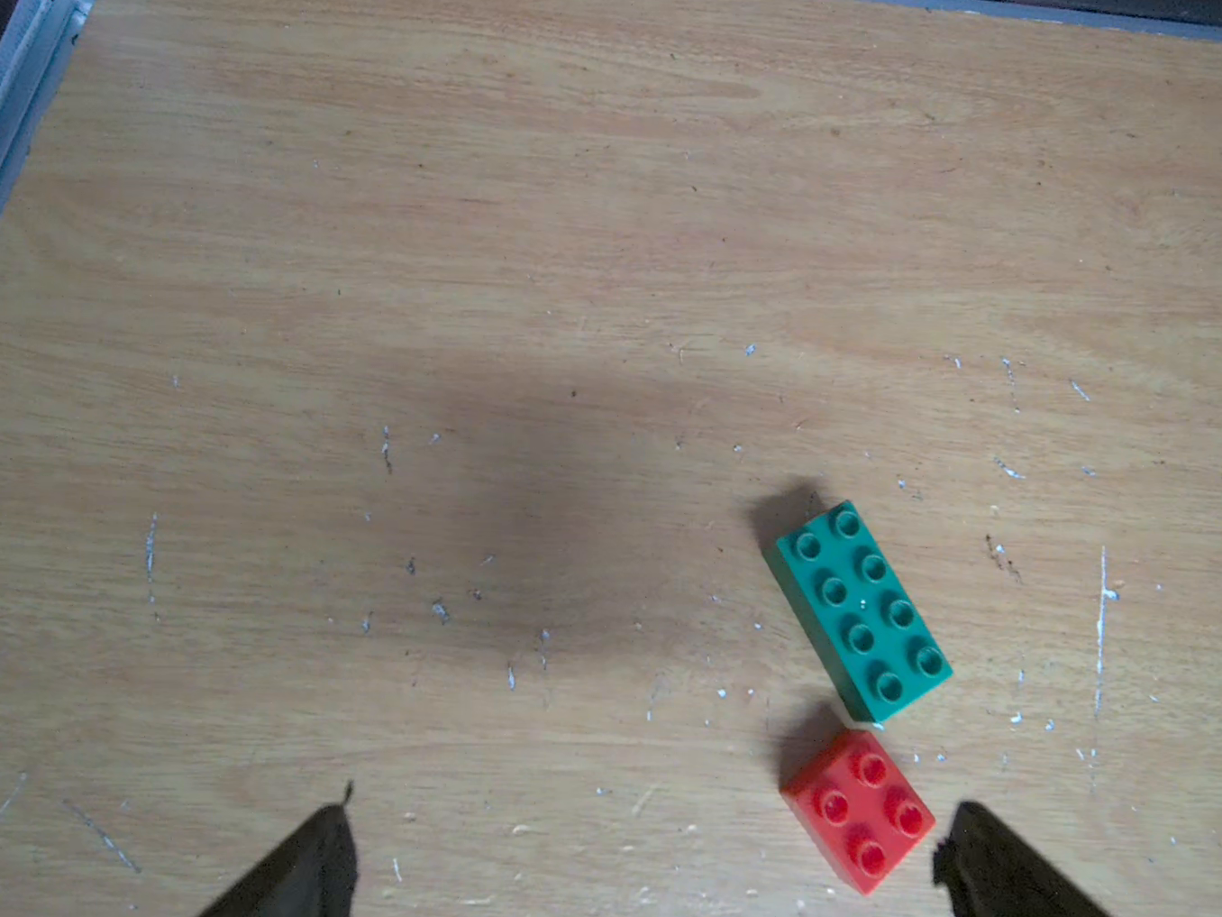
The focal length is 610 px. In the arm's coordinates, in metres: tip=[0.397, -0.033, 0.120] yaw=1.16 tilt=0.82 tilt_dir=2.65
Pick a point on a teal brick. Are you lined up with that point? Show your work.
Teal brick: pixel (835, 575)
Going straight down, the gripper lands at: (602, 774)
Offset right in the picture ~ 0.078 m
Offset up in the picture ~ 0.059 m
Picture right, in the arm's axes = (cos(yaw), sin(yaw)) = (cos(1.16), sin(1.16)) = (0.399, 0.917)
Picture up, in the arm's axes = (-sin(yaw), cos(yaw)) = (-0.917, 0.399)
Move = offset right * picture right + offset up * picture up = 0.078 * (0.399, 0.917) + 0.059 * (-0.917, 0.399) = (-0.023, 0.095) m
New position = tip + move = (0.397, -0.033) + (-0.023, 0.095) = (0.374, 0.062) m
Length of the move = sqrt((-0.023)**2 + 0.095**2) = 0.098 m
Lined up (within 0.02 m)? 0.098 >= 0.02, so no
